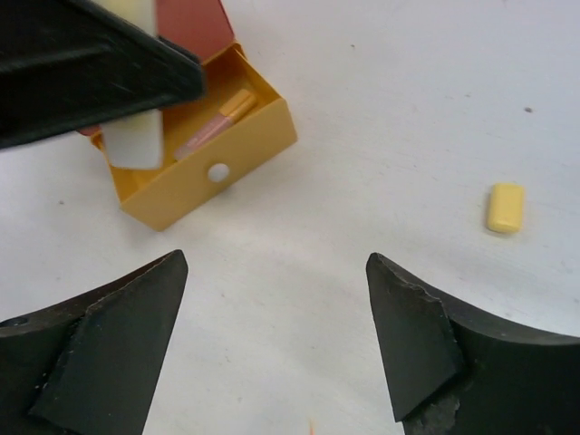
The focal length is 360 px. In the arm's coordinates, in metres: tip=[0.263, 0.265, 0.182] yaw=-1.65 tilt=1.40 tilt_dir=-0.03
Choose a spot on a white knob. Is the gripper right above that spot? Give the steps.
White knob: at (218, 172)
Going straight down, the gripper lands at: (336, 337)
Error right in the picture ≈ -0.101 m
Error up in the picture ≈ 0.152 m
Picture right, in the arm's axes = (cos(yaw), sin(yaw)) = (cos(-1.65), sin(-1.65)) = (-0.079, -0.997)
Picture up, in the arm's axes = (-sin(yaw), cos(yaw)) = (0.997, -0.079)
Move = error right * picture right + error up * picture up = -0.101 * (-0.079, -0.997) + 0.152 * (0.997, -0.079) = (0.160, 0.089) m
Target = tip + move = (0.263, 0.265) + (0.160, 0.089) = (0.423, 0.354) m
Length of the move = sqrt(0.160^2 + 0.089^2) = 0.183 m
Lined up (within 0.02 m)? 0.183 >= 0.02, so no
